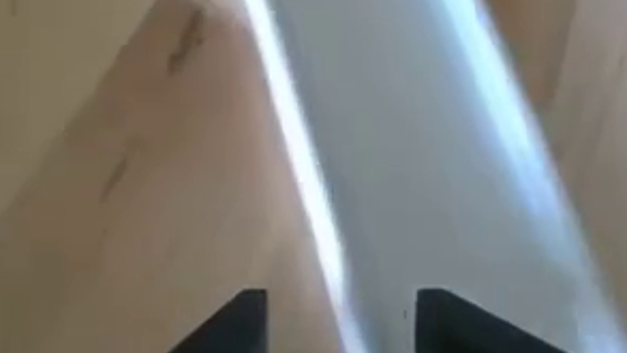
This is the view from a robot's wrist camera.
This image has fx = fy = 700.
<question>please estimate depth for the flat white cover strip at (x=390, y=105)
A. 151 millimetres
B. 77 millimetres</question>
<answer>A.</answer>
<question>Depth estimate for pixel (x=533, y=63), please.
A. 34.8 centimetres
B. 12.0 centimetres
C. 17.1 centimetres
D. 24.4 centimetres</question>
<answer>C.</answer>
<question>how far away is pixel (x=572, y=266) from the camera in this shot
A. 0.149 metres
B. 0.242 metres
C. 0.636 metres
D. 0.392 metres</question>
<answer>A.</answer>
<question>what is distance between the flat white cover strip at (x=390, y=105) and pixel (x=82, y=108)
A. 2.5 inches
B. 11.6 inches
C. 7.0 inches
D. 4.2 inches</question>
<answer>A.</answer>
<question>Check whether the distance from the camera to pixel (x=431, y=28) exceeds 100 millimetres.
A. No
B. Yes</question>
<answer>B.</answer>
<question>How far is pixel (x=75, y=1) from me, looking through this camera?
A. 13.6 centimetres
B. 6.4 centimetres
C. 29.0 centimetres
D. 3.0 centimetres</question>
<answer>A.</answer>
